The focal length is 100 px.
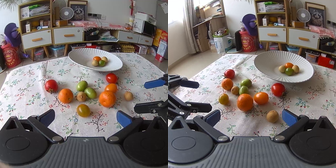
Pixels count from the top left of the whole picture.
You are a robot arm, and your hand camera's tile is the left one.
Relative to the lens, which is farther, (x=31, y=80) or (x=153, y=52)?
(x=153, y=52)

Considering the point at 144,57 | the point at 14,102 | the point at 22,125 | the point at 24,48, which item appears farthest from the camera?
the point at 144,57

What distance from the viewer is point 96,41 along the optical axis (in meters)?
1.189

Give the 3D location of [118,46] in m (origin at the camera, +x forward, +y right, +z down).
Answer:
(1.297, 0.516, -0.572)

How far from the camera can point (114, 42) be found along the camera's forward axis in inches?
51.78

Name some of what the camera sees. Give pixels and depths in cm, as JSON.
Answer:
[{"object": "yellow-green tomato", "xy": [83, 110], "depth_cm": 19.9}, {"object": "orange tomato", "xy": [110, 88], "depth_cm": 24.9}, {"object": "small brown fruit", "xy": [81, 96], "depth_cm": 23.2}, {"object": "red tomato", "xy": [111, 77], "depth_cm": 28.6}]

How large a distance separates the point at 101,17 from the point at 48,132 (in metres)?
1.630

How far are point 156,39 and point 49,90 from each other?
2.190m

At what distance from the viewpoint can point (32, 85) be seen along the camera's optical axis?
0.287 metres

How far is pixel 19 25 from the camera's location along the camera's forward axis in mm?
870

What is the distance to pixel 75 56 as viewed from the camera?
370mm

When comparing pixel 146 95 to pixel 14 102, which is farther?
pixel 146 95

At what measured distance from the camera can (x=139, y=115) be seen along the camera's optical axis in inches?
8.25

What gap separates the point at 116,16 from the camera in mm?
1256

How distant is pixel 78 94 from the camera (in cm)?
23.5

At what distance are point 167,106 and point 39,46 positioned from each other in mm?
1232

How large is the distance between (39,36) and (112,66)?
3.235 ft

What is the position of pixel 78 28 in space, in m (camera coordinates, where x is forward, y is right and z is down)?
(1.027, -0.072, -0.671)
